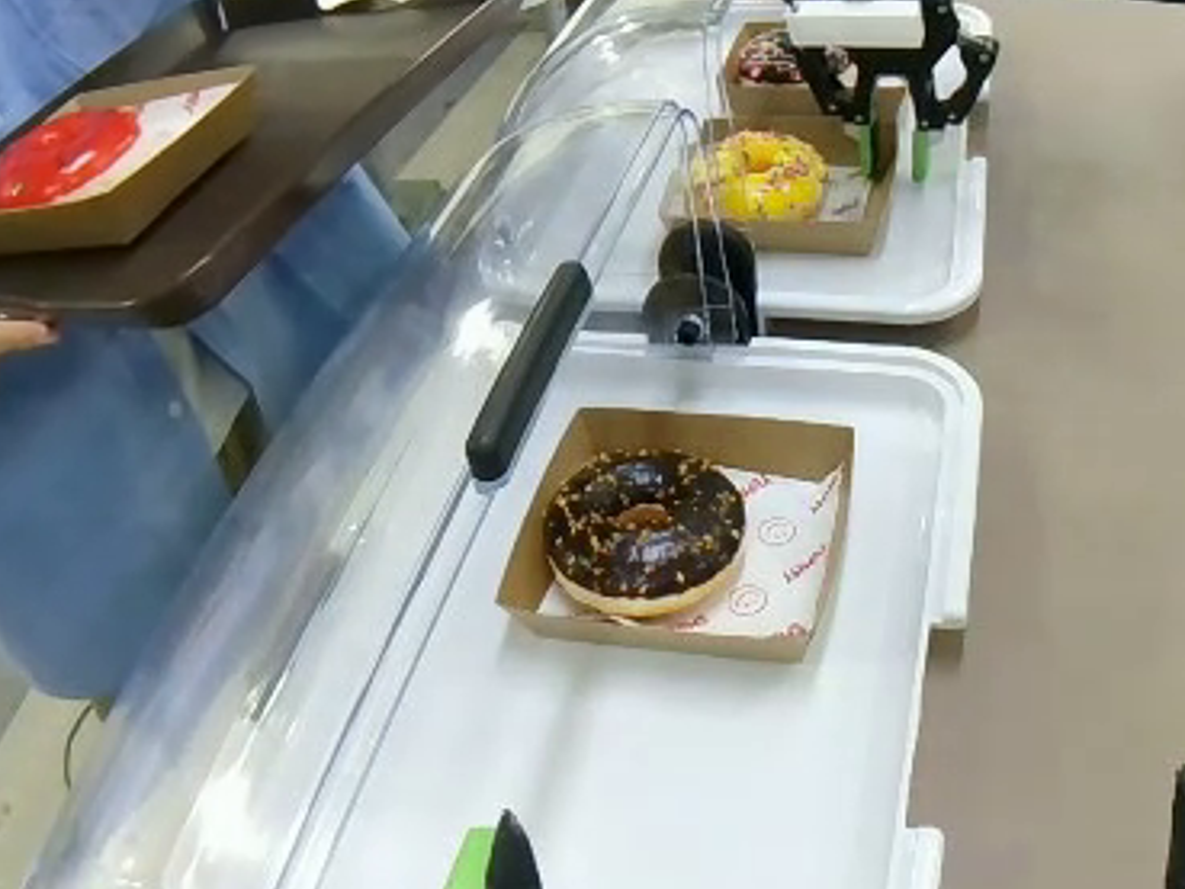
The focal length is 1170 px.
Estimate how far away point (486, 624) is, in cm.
52.3
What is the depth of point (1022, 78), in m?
0.95
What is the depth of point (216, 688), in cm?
49.1
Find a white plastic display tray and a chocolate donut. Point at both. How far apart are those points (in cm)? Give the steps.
White plastic display tray: at (711, 803), depth ≈ 45.4 cm
Chocolate donut: at (647, 521), depth ≈ 54.3 cm
Difference across the image ≈ 11.5 cm
Depth difference = 54.3 - 45.4 = 8.9 cm
Total distance = √(difference across the image² + depth difference²) = √(11.5² + 8.9²) = 14.5 cm
